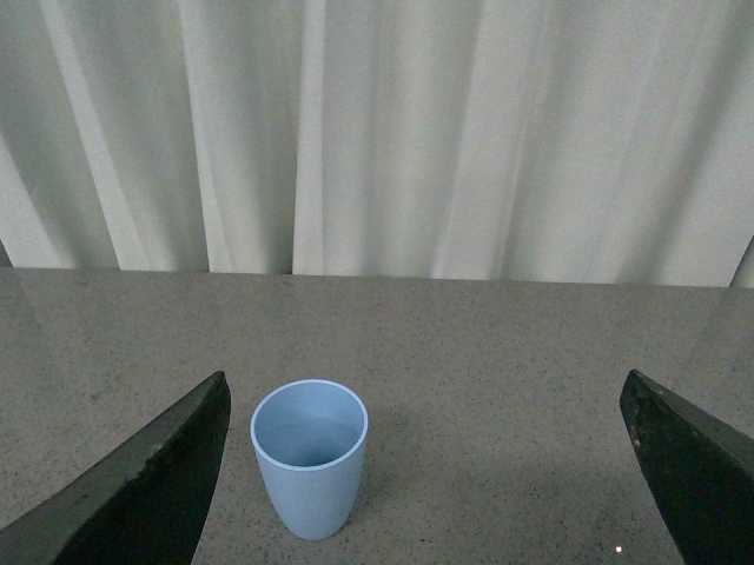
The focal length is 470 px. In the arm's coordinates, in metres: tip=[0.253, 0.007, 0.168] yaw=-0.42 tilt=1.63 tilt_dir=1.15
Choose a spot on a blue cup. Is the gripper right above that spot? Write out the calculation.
Blue cup: at (310, 424)
Where the gripper would land: below the picture
Error right in the picture ≈ -0.054 m
Error up in the picture ≈ 0.197 m
Picture right, in the arm's axes = (cos(yaw), sin(yaw)) = (cos(-0.42), sin(-0.42)) = (0.913, -0.408)
Picture up, in the arm's axes = (-sin(yaw), cos(yaw)) = (0.408, 0.913)
Move = error right × picture right + error up × picture up = -0.054 × (0.913, -0.408) + 0.197 × (0.408, 0.913) = (0.031, 0.202) m
Target = tip + move = (0.253, 0.007) + (0.031, 0.202) = (0.284, 0.209) m
Distance to move = √(0.031² + 0.202²) = 0.204 m
Lined up (within 0.02 m)? 0.204 ≥ 0.02, so no
